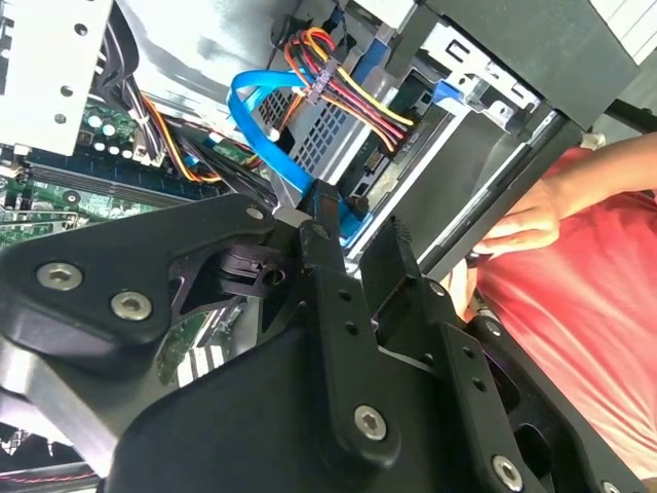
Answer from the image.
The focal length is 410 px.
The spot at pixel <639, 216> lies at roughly 645 millimetres from the camera.
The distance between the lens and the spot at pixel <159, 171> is 305 millimetres.
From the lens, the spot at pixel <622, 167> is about 579 millimetres away.
